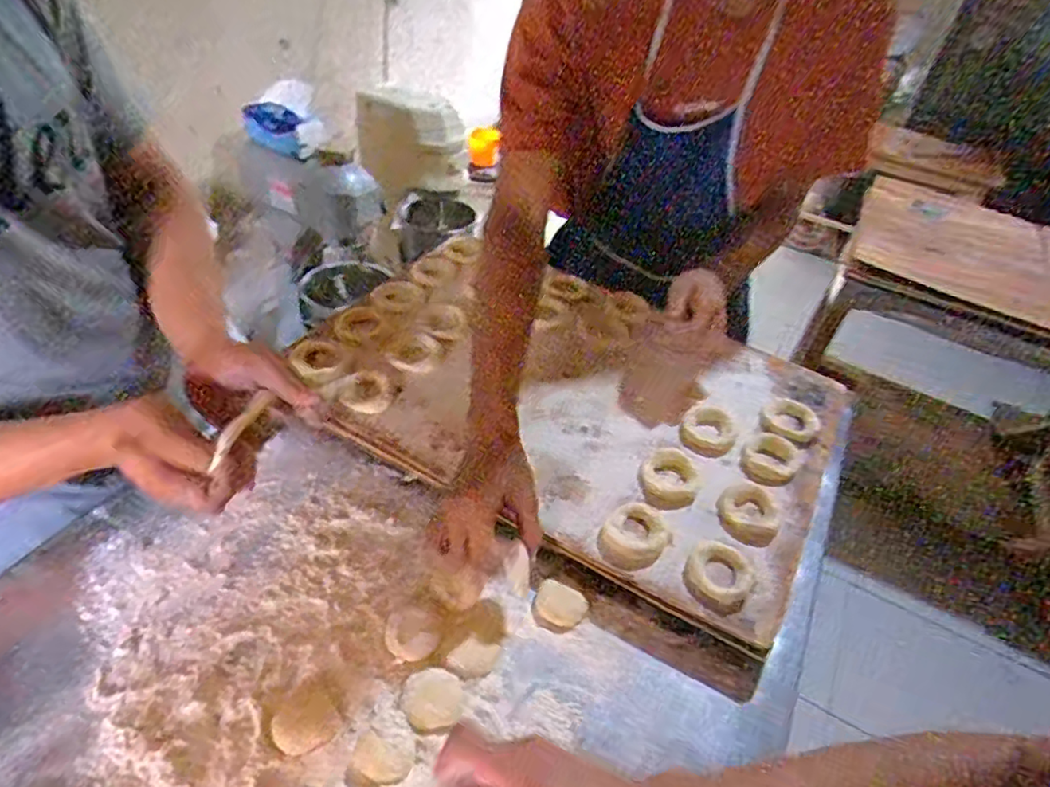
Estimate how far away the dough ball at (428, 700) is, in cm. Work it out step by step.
Edges: (432, 667), (432, 733)
True span: about 5.3 cm
Apparent span = 733 - 667 = 66 px
Focal length: about 620 px
Depth = focal length * true span / apparent span = 620 * 5.3 / 66 = 49.8 cm
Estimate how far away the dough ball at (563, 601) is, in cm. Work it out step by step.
Edges: (535, 593), (585, 616)
True span: about 5.1 cm
Apparent span = sqrt((585 - 535)^2 + (616 - 593)^2) = 55 px
Depth = focal length * true span / apparent span = 620 * 5.1 / 55 = 57.5 cm
